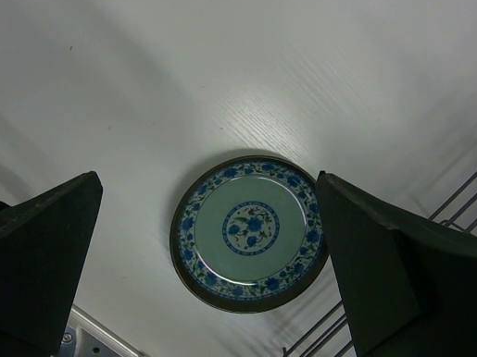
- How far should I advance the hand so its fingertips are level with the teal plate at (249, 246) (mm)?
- 57 mm
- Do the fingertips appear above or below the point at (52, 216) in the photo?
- above
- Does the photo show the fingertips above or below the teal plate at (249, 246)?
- above
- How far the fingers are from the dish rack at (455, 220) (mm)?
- 336 mm
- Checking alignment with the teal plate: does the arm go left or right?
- right
